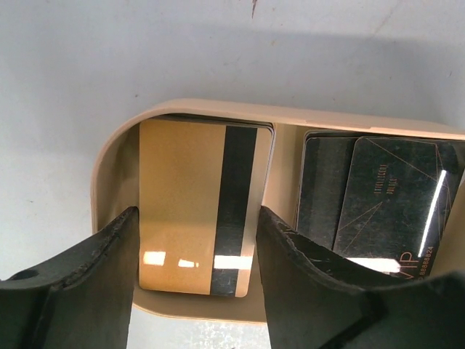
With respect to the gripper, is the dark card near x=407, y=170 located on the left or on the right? Right, as far as I can tell.
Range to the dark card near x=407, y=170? 14.5 centimeters from the camera.
